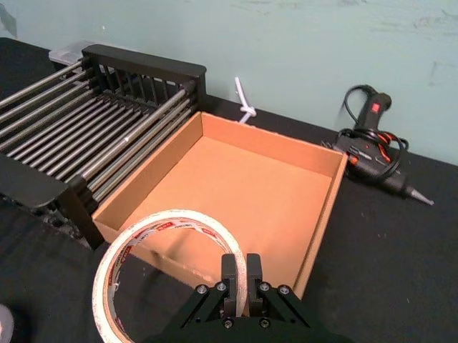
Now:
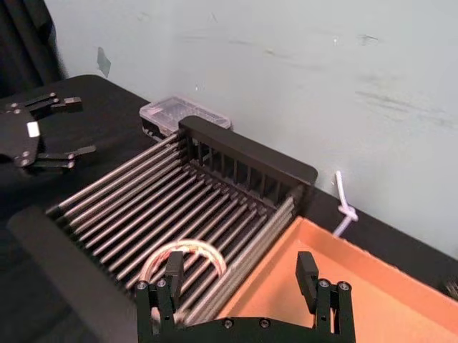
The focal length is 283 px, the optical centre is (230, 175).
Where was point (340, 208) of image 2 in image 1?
[241, 108]
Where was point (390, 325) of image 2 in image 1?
[276, 178]
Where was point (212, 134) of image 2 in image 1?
[114, 55]
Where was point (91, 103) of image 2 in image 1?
[0, 61]
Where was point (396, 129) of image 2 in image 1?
[266, 21]
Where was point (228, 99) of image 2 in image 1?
[133, 31]
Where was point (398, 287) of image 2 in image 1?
[281, 150]
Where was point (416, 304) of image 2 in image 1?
[295, 160]
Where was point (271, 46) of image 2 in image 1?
out of view
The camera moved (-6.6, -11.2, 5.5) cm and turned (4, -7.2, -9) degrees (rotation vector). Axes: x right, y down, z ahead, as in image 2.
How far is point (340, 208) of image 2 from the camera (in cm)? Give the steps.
Match in image 1: (241, 108)
Lens distortion: small
Without the rotation = (241, 108) rotated by (-4, 7.2, 9) degrees = (285, 133)
Shift in y = 133 - 208 = -75 px
Pixels from centre = 133 - 175 = -42 px
Depth = (focal length × move down - pixels from centre × move ahead) / shift = (283 × (-11.2) - (-42) × 5.5) / (-75) = (-3169.6 - (-231)) / (-75) = -2938.6 / (-75) = 39.2 cm
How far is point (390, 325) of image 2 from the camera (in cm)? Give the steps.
Match in image 1: (276, 178)
Lens distortion: small
Without the rotation = (276, 178) rotated by (-4, 7.2, 9) degrees = (311, 208)
Shift in y = 208 - 325 = -117 px
Pixels from centre = 208 - 175 = 33 px
Depth = (focal length × move down - pixels from centre × move ahead) / shift = (283 × (-11.2) - 33 × 5.5) / (-117) = (-3169.6 - 181.5) / (-117) = -3351.1 / (-117) = 28.6 cm
